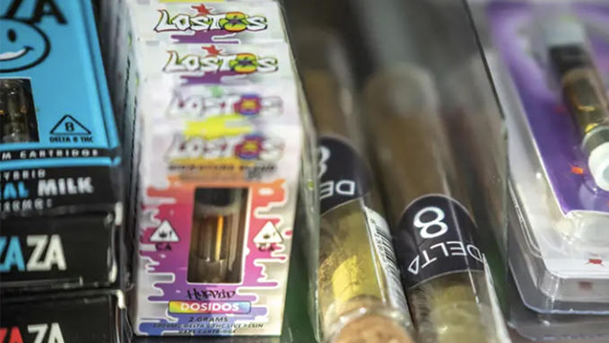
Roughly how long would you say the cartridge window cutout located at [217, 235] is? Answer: It measures roughly 0.8 in.
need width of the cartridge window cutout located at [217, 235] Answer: Looks like 0.5 in.
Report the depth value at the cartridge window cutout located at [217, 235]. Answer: Depth: 16.0 in.
